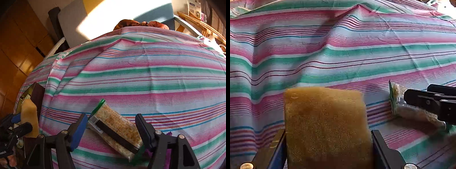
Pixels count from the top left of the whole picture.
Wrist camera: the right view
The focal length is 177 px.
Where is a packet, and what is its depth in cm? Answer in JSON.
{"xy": [404, 107], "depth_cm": 21.6}
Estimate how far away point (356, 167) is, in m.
0.096
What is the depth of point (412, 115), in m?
0.218
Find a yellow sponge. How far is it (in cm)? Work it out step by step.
Location: (326, 141)
Endpoints: (286, 143), (371, 136)
Size in pixels = √((371 − 286)² + (143 − 136)²) = 85 px
Physical size ≈ 5.3 cm
Distance = focal length × physical size / size in pixels = 177 × 5.3 / 85 = 11.0 cm
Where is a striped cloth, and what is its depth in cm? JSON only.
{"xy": [358, 58], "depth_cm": 28.3}
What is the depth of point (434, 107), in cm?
16.3
